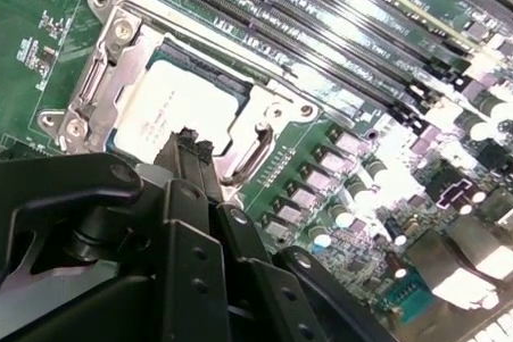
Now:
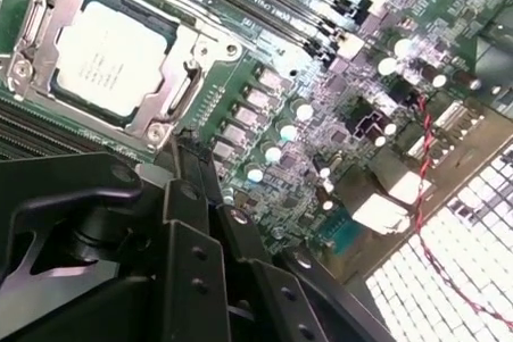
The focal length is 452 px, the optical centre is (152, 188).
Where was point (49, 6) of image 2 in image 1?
[110, 63]
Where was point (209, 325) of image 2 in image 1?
on the gripper
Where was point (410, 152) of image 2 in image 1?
[499, 221]
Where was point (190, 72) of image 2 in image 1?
[260, 133]
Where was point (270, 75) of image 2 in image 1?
[348, 139]
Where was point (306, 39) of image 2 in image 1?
[391, 100]
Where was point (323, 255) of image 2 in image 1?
[387, 320]
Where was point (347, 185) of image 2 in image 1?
[420, 250]
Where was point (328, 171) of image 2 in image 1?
[404, 238]
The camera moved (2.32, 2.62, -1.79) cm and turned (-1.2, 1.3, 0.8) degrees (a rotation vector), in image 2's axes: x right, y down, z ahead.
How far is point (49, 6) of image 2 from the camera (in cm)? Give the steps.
In image 1: (110, 63)
Lens distortion: small
With the camera's turn undone = (110, 63) rotated by (1.2, -1.3, -0.8) degrees = (98, 53)
Shift in x = 98 - 49 = 49 px
Pixels from centre = 98 - 152 = -54 px
Depth = (focal length · move right - pixels from centre · move ahead) / shift = (452 · 2.32 - (-54) · (-1.79)) / 49 = (1048.64 - 96.66) / 49 = 951.98 / 49 = 19.4 cm
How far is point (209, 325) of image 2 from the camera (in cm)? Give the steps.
In image 1: it moves with the camera, so can't triangulate
Estimated depth ≈ 7.4 cm
